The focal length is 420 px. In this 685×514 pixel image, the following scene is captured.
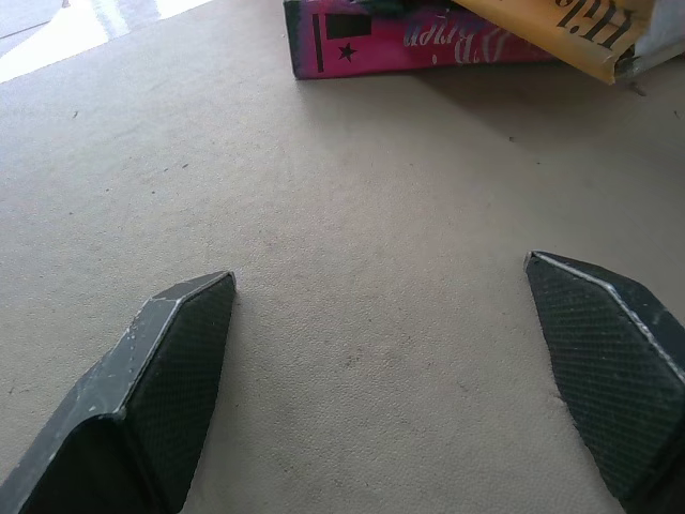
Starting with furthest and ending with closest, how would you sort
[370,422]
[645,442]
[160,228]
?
[160,228] → [370,422] → [645,442]

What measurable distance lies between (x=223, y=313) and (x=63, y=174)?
7.7 centimetres

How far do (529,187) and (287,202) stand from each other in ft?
0.22

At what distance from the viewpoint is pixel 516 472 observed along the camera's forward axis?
7.7cm

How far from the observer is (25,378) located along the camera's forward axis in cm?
9.1

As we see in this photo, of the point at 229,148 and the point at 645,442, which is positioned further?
the point at 229,148

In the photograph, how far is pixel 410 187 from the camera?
0.388 feet

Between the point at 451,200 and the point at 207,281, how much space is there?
67 millimetres

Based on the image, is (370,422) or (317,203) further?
(317,203)

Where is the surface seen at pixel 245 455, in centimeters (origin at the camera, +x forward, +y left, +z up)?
(8.1, 1.9, -3.8)

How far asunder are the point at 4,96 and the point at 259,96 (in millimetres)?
95

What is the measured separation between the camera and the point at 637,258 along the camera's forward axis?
102 mm

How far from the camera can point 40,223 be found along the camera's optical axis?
0.383ft

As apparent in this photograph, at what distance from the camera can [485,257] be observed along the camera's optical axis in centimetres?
10.5

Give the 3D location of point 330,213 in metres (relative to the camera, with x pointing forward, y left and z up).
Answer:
(0.115, 0.003, 0.012)

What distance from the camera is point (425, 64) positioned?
14.3 cm

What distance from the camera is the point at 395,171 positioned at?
122 millimetres

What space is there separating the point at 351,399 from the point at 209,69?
131 millimetres

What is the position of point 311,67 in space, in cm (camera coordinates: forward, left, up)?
(14.6, 1.1, 6.7)

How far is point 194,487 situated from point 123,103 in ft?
0.42

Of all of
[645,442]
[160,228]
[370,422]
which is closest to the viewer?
[645,442]

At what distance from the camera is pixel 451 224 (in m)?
0.11

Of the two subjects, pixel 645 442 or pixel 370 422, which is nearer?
pixel 645 442
